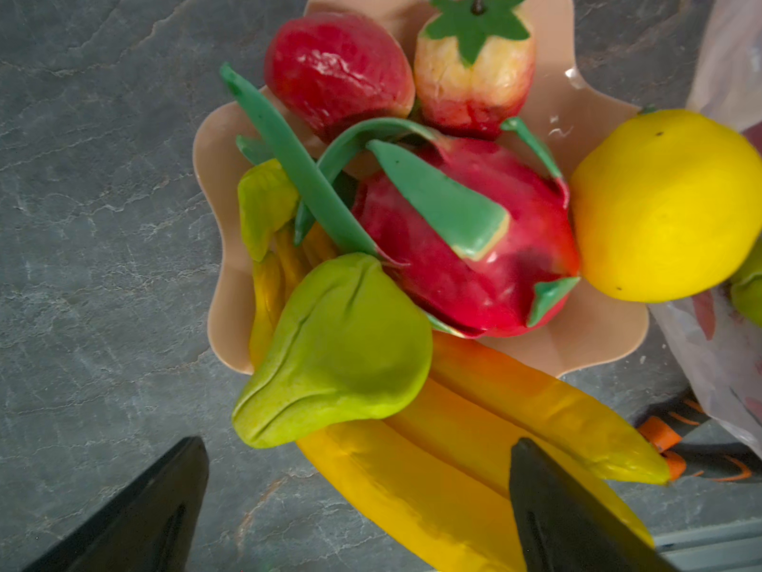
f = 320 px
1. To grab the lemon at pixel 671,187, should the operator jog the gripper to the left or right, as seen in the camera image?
right
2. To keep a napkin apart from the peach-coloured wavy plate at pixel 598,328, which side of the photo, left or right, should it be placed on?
left
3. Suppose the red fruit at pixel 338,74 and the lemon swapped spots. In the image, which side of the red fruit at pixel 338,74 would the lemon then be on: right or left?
left
